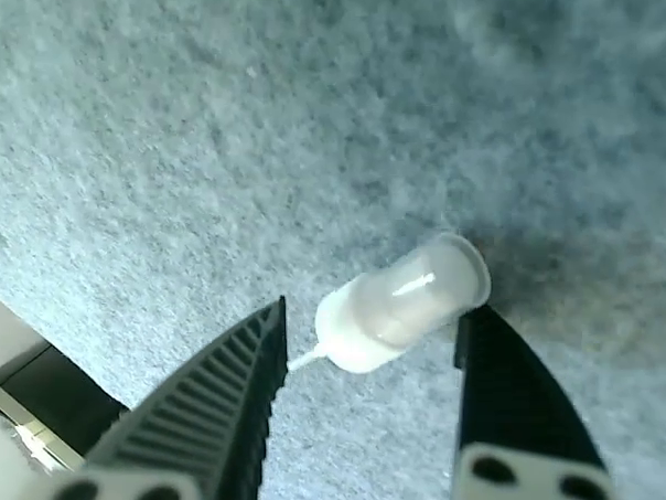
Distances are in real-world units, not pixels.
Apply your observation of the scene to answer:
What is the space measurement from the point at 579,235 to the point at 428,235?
35mm

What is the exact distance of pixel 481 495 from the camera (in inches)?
2.76

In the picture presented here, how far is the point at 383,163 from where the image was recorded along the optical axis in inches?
4.69

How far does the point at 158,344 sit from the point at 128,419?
0.658 ft

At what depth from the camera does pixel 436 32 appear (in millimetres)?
94

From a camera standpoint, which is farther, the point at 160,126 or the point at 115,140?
the point at 115,140

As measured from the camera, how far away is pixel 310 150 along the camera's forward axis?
0.130 m

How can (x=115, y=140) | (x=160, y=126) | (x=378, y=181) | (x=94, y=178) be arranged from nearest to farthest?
(x=378, y=181)
(x=160, y=126)
(x=115, y=140)
(x=94, y=178)

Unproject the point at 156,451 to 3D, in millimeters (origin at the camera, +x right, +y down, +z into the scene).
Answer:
(-29, 33, 83)

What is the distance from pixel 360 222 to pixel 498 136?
0.047m

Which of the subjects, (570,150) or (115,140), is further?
(115,140)

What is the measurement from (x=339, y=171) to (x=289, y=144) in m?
0.016

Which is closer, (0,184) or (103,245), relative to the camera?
(103,245)

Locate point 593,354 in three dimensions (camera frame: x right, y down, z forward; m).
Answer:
(0.061, 0.025, 0.117)

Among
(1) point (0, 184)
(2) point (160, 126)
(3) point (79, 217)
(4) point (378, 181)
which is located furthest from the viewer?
(1) point (0, 184)

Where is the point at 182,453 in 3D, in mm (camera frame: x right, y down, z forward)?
(-25, 34, 83)

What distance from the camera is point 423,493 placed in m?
0.202

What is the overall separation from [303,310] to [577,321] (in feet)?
0.297

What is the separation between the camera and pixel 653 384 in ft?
0.370

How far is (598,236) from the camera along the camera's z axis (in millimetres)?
100

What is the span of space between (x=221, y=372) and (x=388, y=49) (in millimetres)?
74

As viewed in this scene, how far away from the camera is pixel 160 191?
183 millimetres

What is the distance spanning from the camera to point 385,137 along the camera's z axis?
0.375 feet
